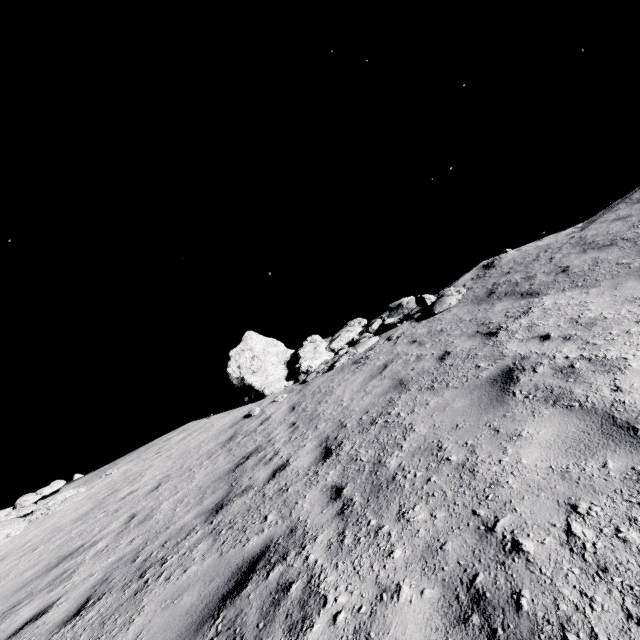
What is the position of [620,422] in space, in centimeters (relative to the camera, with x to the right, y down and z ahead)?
(270, 92, 288)

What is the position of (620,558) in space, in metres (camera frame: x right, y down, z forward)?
(1.80, 1.43, 1.91)

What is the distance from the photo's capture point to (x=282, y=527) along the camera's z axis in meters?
4.04

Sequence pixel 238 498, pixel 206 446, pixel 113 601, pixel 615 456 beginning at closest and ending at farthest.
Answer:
pixel 615 456
pixel 113 601
pixel 238 498
pixel 206 446

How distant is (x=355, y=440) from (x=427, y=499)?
2.30 metres

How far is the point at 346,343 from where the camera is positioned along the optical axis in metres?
14.3

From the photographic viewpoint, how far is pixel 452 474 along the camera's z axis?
3354mm

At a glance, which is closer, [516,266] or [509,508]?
[509,508]

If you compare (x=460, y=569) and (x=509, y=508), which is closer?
(x=460, y=569)

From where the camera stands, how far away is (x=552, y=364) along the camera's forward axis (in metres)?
4.36

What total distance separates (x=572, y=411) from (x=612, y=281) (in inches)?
177

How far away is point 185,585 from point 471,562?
3431mm

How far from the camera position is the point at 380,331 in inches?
533

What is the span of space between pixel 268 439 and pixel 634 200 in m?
13.1

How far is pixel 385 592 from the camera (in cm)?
249

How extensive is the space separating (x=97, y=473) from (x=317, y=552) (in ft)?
48.3

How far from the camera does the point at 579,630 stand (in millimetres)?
1698

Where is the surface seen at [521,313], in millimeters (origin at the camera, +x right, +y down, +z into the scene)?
(4376, -141, 6949)

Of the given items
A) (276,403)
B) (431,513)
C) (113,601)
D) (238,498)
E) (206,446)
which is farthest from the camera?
(276,403)

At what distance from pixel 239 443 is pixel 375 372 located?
4.29m

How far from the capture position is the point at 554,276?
802 centimetres

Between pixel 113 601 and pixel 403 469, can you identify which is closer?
pixel 403 469

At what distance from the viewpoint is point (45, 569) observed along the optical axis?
650cm
